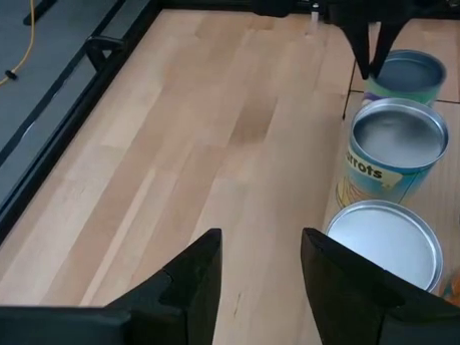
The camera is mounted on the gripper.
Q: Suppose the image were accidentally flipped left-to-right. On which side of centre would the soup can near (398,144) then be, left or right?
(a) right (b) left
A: b
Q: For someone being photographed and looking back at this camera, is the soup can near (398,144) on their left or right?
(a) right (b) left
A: b
